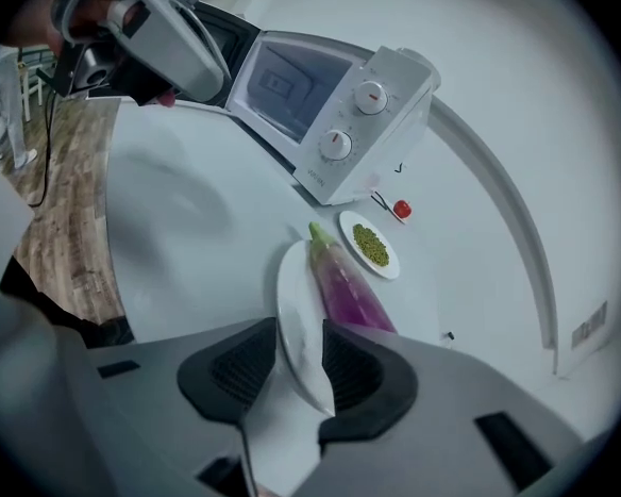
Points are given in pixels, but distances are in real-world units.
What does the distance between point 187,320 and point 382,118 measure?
0.899 feet

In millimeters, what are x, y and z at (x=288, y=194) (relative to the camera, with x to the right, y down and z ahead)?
(-34, -87, 247)

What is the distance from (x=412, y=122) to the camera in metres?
0.18

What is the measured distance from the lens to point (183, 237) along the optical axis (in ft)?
0.36

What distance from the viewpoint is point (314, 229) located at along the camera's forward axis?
161mm

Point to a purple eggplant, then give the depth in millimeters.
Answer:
(348, 288), 136 millimeters

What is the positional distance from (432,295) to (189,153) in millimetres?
576

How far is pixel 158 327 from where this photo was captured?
68 millimetres

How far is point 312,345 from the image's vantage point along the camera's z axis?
0.12 metres

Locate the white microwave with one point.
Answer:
(324,103)

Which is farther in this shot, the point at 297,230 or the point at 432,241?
the point at 432,241

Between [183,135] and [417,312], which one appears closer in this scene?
[183,135]

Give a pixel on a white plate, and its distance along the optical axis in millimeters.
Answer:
[290, 310], 124 millimeters

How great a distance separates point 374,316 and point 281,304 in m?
0.08

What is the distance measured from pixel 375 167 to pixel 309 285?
23.8 cm

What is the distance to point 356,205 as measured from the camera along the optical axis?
15.80 inches

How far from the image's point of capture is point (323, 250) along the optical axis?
0.15 meters

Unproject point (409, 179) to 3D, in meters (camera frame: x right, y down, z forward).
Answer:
(0.751, -0.512, 1.052)

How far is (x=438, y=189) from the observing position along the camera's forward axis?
3.194 ft

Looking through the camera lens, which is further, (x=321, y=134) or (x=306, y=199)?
(x=306, y=199)
